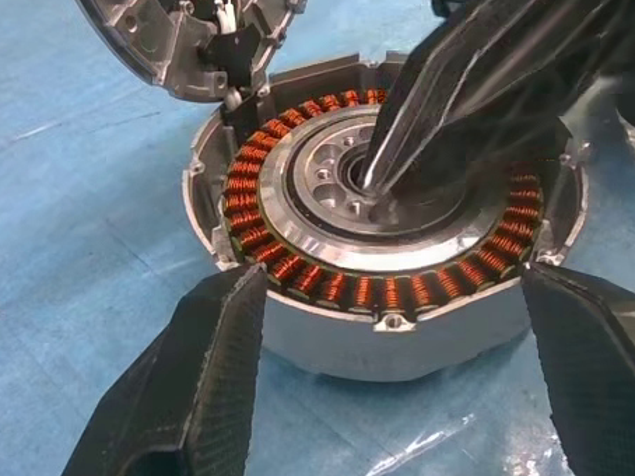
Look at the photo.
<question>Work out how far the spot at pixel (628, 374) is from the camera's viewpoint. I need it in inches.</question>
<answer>2.6</answer>
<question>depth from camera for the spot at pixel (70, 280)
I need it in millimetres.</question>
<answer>153</answer>
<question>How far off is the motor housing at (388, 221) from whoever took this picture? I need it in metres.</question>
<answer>0.125</answer>
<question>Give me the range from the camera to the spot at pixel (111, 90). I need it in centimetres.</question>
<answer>21.7</answer>
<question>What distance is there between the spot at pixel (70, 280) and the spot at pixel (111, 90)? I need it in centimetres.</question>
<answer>9.6</answer>
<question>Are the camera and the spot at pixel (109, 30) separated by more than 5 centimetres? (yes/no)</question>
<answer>yes</answer>
